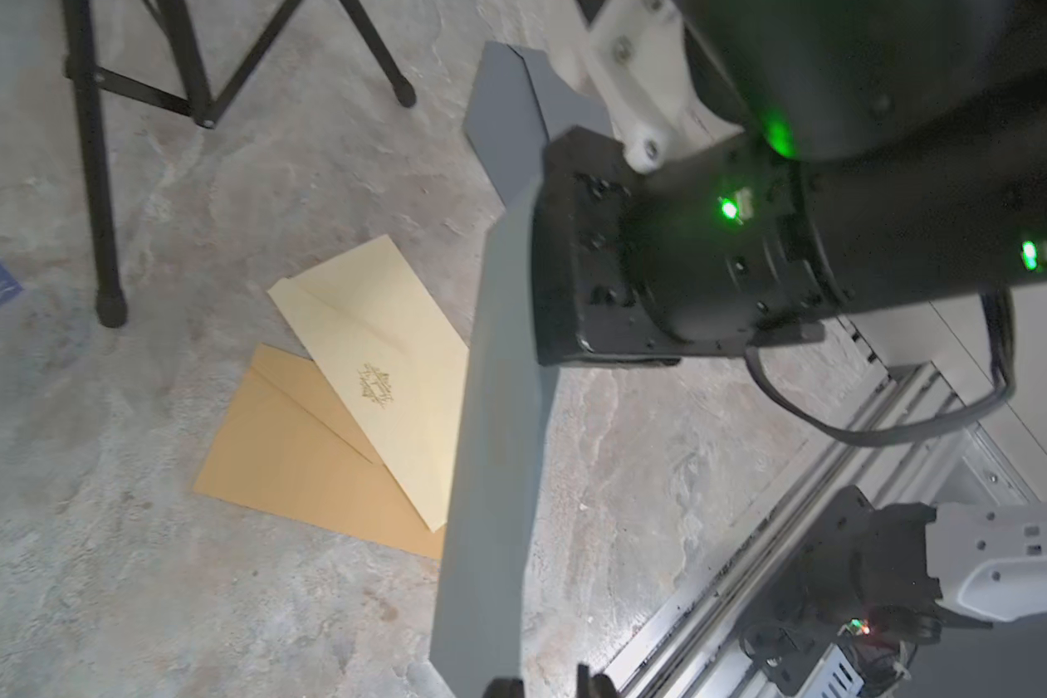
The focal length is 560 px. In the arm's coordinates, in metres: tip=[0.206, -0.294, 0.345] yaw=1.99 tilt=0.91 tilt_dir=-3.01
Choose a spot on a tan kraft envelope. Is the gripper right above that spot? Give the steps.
Tan kraft envelope: at (296, 465)
Spot straight below the gripper: (388, 640)
Offset right in the picture ≈ -0.076 m
Offset up in the picture ≈ 0.108 m
Picture right, in the arm's axes = (cos(yaw), sin(yaw)) = (cos(1.99), sin(1.99)) = (-0.407, 0.913)
Picture up, in the arm's axes = (-sin(yaw), cos(yaw)) = (-0.913, -0.407)
Move = offset right × picture right + offset up × picture up = -0.076 × (-0.407, 0.913) + 0.108 × (-0.913, -0.407) = (-0.068, -0.113) m
Target = tip + move = (0.206, -0.294) + (-0.068, -0.113) = (0.138, -0.407) m
Length of the move = √((-0.068)² + (-0.113)²) = 0.132 m
Lined up (within 0.02 m)? 0.132 ≥ 0.02, so no
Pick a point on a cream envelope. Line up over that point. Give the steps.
Cream envelope: at (363, 313)
Spot straight below the gripper: (388, 640)
Offset right in the picture ≈ -0.045 m
Offset up in the picture ≈ 0.225 m
Picture right, in the arm's axes = (cos(yaw), sin(yaw)) = (cos(1.99), sin(1.99)) = (-0.407, 0.913)
Picture up, in the arm's axes = (-sin(yaw), cos(yaw)) = (-0.913, -0.407)
Move = offset right × picture right + offset up × picture up = -0.045 × (-0.407, 0.913) + 0.225 × (-0.913, -0.407) = (-0.187, -0.133) m
Target = tip + move = (0.206, -0.294) + (-0.187, -0.133) = (0.019, -0.427) m
Length of the move = √((-0.187)² + (-0.133)²) = 0.229 m
Lined up already (within 0.02 m)? 0.229 ≥ 0.02, so no
